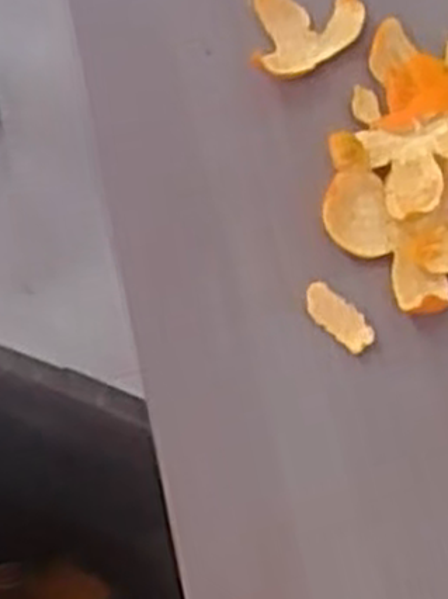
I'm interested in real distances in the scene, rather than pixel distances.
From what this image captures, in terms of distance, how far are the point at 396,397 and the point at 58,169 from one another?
784 mm

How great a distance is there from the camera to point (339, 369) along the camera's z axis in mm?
589

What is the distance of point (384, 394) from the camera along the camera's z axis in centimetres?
58.2

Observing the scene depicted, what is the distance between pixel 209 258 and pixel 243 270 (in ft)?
0.085

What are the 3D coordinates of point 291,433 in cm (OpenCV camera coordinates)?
(3.5, 7.0, 58.2)

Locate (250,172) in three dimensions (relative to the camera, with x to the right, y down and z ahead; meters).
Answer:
(0.016, -0.074, 0.645)

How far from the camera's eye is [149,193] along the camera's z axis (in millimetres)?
685

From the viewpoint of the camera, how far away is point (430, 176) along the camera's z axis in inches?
23.82

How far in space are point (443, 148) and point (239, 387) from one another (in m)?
0.172

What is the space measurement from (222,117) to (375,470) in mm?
236

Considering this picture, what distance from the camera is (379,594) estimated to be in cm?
54.7

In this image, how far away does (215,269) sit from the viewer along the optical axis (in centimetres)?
62.5

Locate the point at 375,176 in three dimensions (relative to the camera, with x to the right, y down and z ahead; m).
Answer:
(0.084, -0.068, 0.611)

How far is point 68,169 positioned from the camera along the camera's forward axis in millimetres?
1281

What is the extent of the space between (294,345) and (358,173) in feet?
0.333

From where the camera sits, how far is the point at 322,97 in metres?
0.648

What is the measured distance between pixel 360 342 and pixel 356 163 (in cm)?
9.9

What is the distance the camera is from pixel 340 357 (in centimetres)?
59.0
